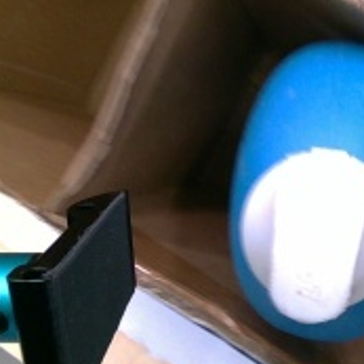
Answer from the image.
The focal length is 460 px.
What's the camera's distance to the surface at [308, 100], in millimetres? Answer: about 122 mm
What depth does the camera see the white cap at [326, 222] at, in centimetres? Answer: about 10 cm
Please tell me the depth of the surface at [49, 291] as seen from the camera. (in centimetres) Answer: about 7 cm
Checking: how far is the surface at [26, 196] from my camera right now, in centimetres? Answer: about 15 cm
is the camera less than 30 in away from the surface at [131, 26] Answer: yes
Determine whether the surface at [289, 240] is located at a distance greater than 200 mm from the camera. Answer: no
